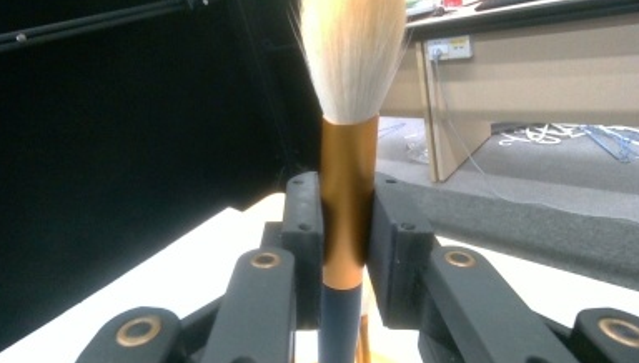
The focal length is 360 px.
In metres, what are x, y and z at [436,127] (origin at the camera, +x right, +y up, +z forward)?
(0.524, 0.243, 1.635)

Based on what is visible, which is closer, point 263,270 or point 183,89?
point 263,270

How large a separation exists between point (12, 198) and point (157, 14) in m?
0.662

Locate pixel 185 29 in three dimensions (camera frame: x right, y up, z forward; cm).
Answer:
(-44.0, 50.0, 116.4)

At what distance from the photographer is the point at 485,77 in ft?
4.622

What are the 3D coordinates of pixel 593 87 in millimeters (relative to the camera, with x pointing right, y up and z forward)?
(931, 321, 1252)

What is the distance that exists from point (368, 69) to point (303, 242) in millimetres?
40

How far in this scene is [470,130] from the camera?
180.3cm

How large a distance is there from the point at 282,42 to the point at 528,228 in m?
1.140

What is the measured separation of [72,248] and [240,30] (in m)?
0.874

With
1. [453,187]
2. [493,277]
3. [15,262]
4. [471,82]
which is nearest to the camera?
[493,277]

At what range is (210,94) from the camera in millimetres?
1253

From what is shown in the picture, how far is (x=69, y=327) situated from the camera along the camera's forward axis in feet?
1.400

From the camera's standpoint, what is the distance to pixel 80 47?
97.0 cm

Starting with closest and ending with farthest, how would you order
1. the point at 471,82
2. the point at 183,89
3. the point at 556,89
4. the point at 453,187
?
the point at 183,89, the point at 556,89, the point at 471,82, the point at 453,187

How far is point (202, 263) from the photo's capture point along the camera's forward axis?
0.482m

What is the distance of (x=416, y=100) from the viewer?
163.2cm

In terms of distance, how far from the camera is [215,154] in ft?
4.263

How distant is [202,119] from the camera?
4.078 feet

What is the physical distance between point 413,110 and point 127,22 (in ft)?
3.915

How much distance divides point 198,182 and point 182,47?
455mm

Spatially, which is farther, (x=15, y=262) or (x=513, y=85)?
(x=513, y=85)

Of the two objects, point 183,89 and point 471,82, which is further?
point 471,82
